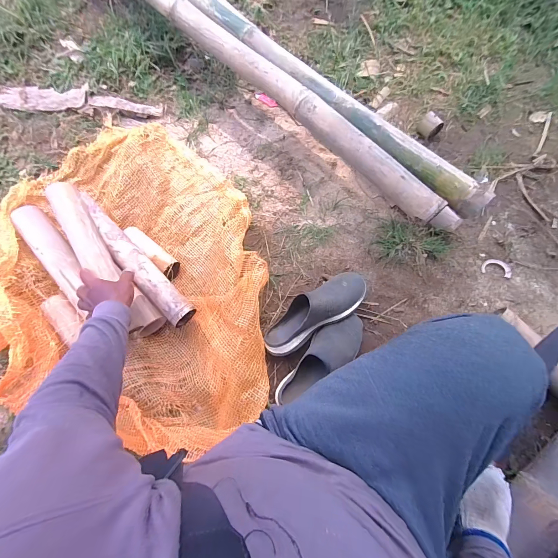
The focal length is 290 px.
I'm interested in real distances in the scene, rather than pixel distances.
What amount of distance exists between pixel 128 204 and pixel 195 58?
594 mm

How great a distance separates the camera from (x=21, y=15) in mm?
974

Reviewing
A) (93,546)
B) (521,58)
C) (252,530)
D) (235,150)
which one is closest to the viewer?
(93,546)

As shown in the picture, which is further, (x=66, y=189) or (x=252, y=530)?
(x=66, y=189)

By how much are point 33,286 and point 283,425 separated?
2.318 feet

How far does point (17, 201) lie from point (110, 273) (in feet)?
1.361

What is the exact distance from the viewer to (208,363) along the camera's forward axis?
642 millimetres

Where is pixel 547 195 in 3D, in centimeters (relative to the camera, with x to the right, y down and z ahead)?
(78.7, -24.4, 83.8)

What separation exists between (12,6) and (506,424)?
173.5 centimetres

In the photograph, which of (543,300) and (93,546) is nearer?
(93,546)

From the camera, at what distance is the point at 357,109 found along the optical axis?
0.667 m

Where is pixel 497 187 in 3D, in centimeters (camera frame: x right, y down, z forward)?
(66.5, -27.7, 86.6)

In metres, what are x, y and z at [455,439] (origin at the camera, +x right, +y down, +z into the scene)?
(0.181, 0.165, 0.293)

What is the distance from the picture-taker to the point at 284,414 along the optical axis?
1.315ft

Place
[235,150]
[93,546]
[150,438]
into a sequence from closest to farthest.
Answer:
[93,546], [150,438], [235,150]

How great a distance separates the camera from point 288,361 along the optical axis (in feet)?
2.294

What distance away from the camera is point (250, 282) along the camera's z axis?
685 mm

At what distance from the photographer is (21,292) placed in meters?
0.675

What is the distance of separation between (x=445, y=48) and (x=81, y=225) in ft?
4.401

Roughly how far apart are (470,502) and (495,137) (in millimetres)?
1035

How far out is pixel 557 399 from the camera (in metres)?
0.624

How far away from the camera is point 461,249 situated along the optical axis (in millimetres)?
802

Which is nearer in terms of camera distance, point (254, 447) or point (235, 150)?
point (254, 447)
